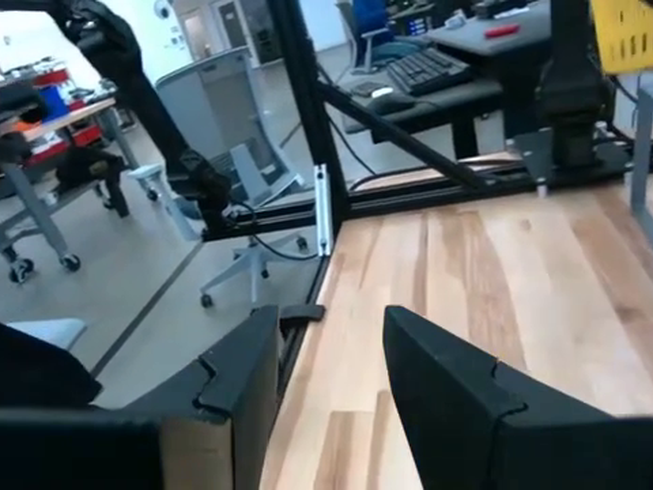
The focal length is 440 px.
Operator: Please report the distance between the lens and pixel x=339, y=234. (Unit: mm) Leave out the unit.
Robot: 743
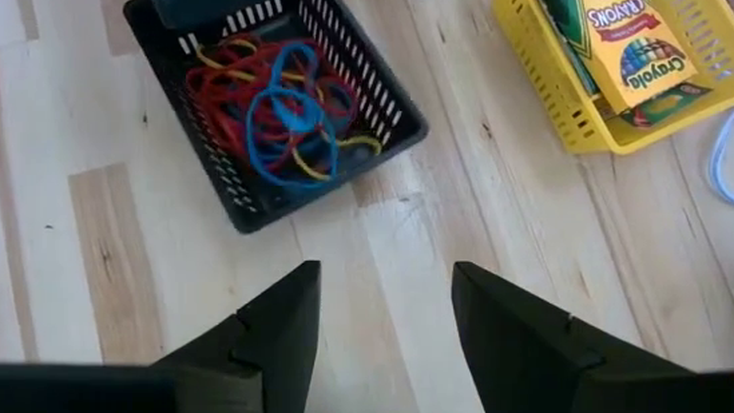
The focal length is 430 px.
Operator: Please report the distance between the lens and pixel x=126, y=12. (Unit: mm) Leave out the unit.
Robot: 240
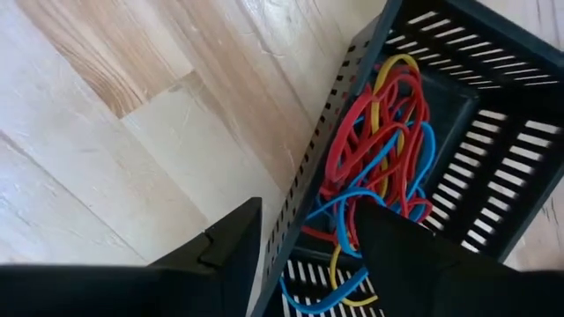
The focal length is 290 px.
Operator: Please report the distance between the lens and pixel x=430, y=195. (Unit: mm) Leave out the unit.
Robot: 179
